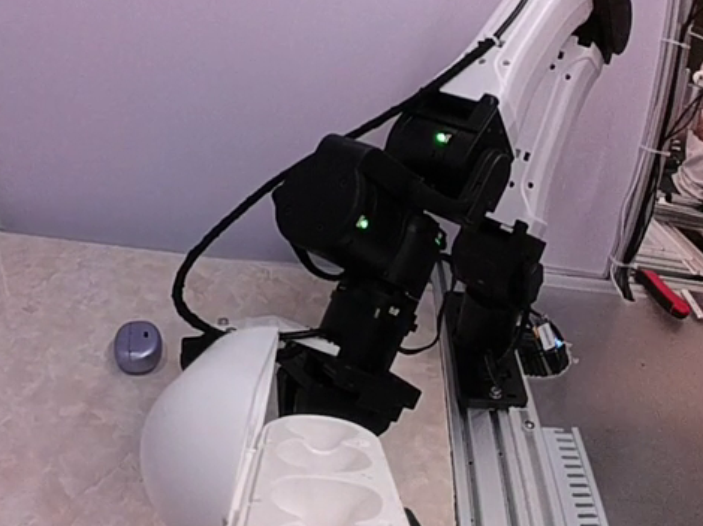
The depth of the point at (94, 236) is 77.1 cm.
Between the point at (69, 441) and the point at (331, 62), the more distant from the lens is the point at (331, 62).
Taking depth into account, the point at (525, 123) and the point at (338, 108) are 29.4 cm apart.
The distance from the camera to the point at (525, 123) is 44.4 cm.
The distance between the lens and the point at (658, 250) is 87.6 cm.
Measured point to point, the point at (331, 62) and the point at (69, 441) are 52.7 cm apart.
The photo places the point at (364, 88) at a depth of 65.6 cm.
